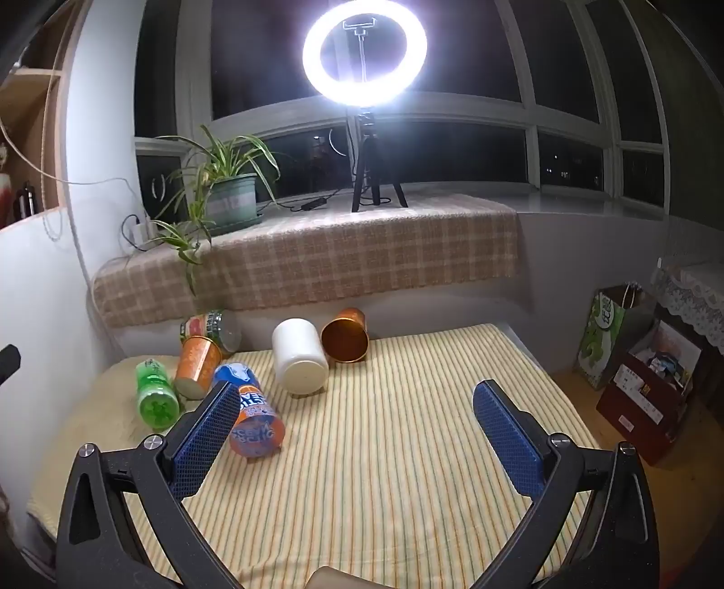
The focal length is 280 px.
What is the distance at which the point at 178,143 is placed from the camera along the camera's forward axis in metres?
0.840

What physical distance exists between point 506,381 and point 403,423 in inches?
6.19

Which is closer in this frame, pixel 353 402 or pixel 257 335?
pixel 353 402

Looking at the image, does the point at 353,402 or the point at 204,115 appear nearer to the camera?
the point at 353,402

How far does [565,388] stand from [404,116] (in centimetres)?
119.0

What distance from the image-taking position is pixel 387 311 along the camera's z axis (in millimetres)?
506

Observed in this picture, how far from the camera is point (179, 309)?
484 mm

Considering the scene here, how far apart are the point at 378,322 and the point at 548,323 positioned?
42.2 centimetres

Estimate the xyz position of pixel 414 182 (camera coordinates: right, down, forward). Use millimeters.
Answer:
(263, -537, 1162)

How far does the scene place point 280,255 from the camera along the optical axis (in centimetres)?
44.8

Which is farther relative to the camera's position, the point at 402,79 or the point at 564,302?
the point at 564,302

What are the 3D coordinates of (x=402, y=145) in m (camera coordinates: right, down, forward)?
(0.204, -0.686, 1.082)

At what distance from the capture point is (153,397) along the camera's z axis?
0.954 ft

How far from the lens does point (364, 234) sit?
1.454 ft

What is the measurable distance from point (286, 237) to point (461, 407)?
364 mm

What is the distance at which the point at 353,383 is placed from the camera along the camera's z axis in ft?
1.257

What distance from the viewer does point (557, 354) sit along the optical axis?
0.596 m

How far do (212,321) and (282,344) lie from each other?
161mm

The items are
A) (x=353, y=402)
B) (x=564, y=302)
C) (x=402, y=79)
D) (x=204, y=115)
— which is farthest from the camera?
(x=204, y=115)

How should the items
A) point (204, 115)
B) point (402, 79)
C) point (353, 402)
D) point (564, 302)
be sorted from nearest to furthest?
point (353, 402), point (402, 79), point (564, 302), point (204, 115)

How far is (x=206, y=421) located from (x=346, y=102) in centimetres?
57.9

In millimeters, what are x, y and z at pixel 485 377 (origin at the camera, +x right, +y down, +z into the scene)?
(182, 106, 351)

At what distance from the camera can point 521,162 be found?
1111 millimetres
